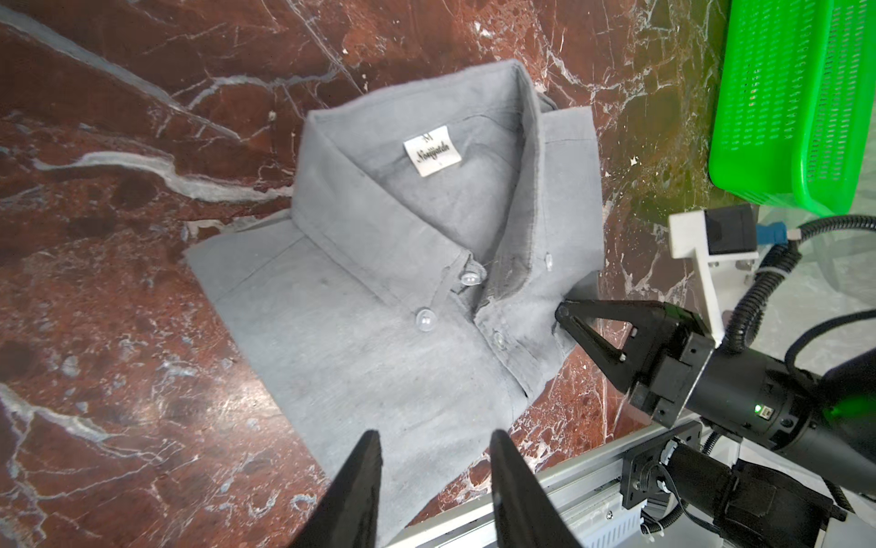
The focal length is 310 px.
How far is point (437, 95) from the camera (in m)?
0.200
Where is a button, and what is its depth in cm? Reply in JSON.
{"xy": [427, 318], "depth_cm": 20.7}
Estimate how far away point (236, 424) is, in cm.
17.7
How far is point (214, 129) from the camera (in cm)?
16.0
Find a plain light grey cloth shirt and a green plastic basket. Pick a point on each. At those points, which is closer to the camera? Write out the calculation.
Plain light grey cloth shirt: at (320, 284), depth ~ 18.5 cm
Green plastic basket: at (798, 81), depth ~ 34.1 cm
Depths: 18.5 < 34.1
Closer: plain light grey cloth shirt
